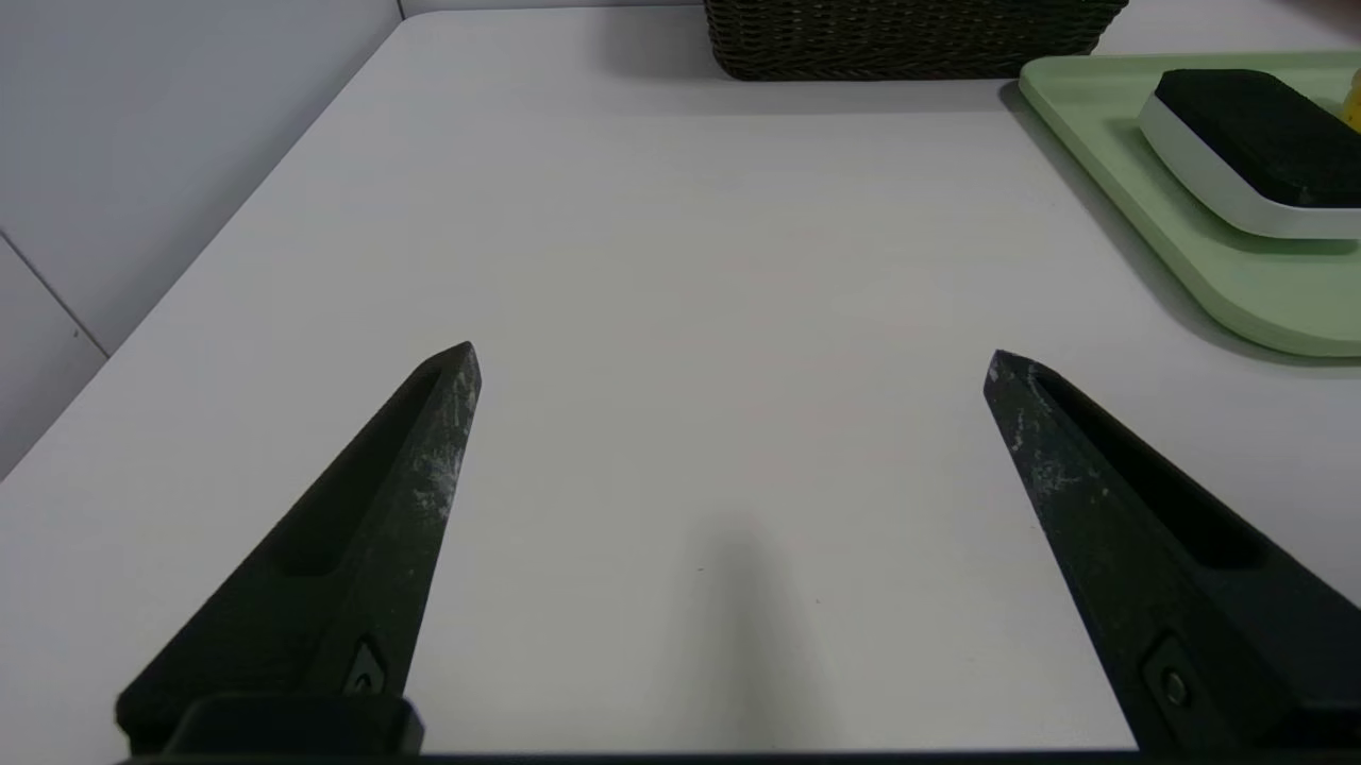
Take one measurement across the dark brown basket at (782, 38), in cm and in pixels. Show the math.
True size: about 23.2 cm
Opposite edges: (711, 39), (1097, 39)
Size in the image = 1097 - 711 = 386 px
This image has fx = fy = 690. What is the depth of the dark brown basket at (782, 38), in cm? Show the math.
Depth = focal length * true size / size in the image = 690 * 23.2 / 386 = 41.5 cm
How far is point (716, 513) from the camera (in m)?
0.20
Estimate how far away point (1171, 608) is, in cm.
7.5
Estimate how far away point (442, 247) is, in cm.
30.9
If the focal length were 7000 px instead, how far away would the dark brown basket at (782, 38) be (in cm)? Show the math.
Depth = focal length * true size / size in the image = 7000 * 23.2 / 386 = 420.7 cm
